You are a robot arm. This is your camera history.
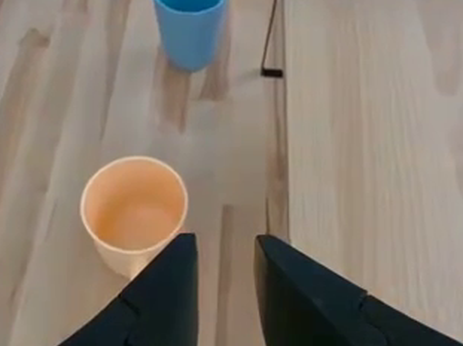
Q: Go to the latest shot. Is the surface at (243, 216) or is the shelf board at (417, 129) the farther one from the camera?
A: the surface at (243, 216)
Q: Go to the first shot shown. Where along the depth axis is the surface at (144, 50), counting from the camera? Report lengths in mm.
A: about 580 millimetres
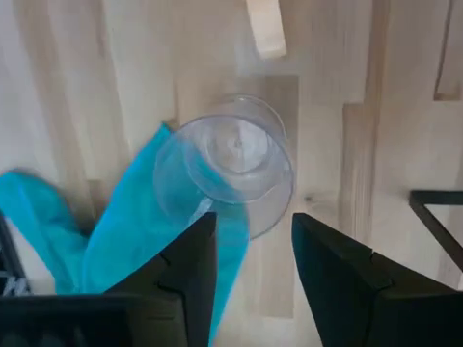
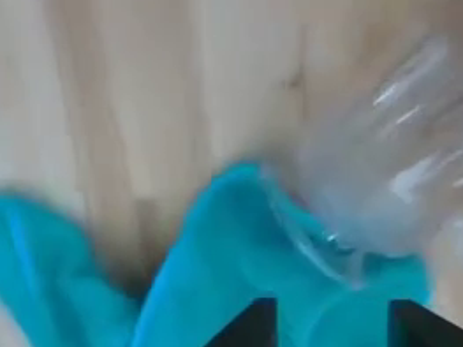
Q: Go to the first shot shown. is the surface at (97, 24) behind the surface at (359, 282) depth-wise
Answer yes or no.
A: yes
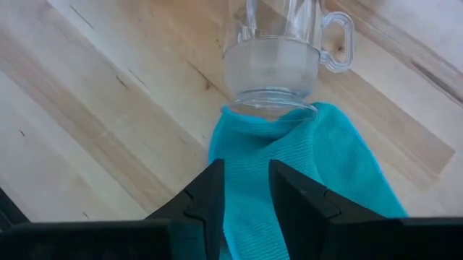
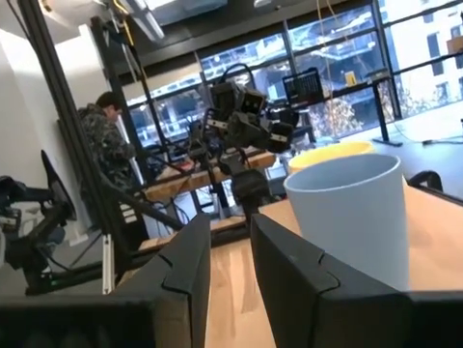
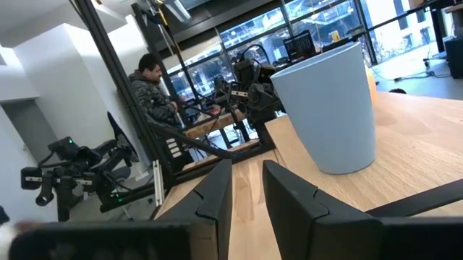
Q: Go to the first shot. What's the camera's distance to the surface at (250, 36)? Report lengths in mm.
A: about 602 millimetres
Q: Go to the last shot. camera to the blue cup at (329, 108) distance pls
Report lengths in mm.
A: about 182 millimetres
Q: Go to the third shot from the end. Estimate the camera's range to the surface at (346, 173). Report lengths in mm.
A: about 185 millimetres
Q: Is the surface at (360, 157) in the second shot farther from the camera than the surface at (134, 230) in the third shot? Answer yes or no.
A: no
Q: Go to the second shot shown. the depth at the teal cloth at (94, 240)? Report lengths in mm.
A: about 256 millimetres
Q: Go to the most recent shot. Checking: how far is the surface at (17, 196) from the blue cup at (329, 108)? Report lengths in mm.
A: about 4243 millimetres
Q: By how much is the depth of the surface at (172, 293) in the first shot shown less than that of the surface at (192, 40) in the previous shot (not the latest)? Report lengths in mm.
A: 4358 millimetres
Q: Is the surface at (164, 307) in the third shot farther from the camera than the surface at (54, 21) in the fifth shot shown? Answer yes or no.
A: no
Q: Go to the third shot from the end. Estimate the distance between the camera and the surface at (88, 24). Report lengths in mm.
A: about 218 millimetres
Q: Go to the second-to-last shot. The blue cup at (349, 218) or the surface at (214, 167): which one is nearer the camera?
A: the blue cup at (349, 218)
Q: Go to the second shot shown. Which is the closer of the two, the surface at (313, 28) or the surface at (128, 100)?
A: the surface at (313, 28)
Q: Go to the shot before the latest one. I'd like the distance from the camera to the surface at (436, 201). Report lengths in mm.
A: about 367 millimetres
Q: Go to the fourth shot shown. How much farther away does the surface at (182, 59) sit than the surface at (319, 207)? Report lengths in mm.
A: about 143 millimetres
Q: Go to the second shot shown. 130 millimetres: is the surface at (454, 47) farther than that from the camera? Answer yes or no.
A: yes
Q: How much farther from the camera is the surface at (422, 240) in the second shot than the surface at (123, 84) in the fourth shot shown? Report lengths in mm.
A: 35 millimetres
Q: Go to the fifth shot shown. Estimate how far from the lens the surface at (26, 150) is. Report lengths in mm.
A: about 3385 millimetres
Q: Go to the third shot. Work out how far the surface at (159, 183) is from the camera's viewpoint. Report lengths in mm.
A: about 282 millimetres
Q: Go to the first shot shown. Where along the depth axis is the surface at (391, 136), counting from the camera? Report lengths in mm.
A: about 360 millimetres
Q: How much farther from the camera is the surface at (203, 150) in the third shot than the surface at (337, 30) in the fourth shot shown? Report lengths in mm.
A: 66 millimetres
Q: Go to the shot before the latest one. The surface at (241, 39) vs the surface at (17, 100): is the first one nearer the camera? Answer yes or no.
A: no
